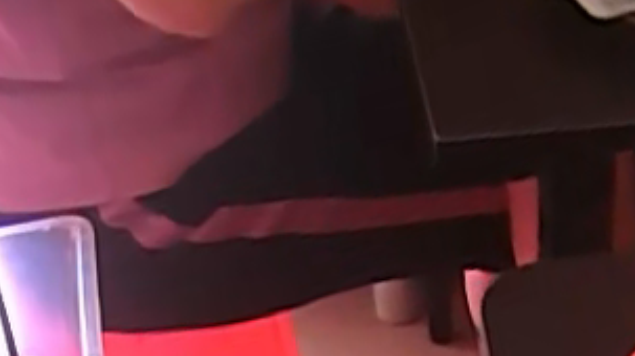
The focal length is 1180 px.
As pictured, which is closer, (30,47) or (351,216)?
(30,47)

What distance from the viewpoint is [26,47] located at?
795 mm

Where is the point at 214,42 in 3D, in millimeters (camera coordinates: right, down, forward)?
(-65, -85, 743)

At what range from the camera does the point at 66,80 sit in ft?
2.543

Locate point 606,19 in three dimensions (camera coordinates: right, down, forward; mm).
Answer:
(148, -81, 598)

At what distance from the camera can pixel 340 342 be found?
1.659m

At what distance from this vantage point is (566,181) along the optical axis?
0.563 meters

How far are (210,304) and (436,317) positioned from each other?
2.605ft

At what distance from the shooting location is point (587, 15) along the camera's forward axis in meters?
0.598

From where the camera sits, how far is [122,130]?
2.693 ft

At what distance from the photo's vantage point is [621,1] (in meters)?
0.604

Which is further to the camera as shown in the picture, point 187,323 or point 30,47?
point 187,323

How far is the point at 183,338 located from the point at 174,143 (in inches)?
6.53

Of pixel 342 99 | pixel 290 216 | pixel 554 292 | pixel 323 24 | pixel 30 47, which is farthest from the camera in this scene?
pixel 342 99

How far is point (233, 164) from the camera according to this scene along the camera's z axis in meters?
0.856

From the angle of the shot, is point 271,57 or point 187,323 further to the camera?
point 187,323

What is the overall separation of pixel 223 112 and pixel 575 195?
32.0cm

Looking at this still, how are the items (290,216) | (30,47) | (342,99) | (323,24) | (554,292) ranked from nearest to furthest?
(554,292) → (30,47) → (290,216) → (323,24) → (342,99)

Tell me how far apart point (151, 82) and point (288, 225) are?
0.169 metres

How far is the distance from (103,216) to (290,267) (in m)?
0.163

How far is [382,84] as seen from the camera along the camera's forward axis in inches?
45.93

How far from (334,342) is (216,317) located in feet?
2.484

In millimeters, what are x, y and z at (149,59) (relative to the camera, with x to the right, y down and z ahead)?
(-113, -80, 796)
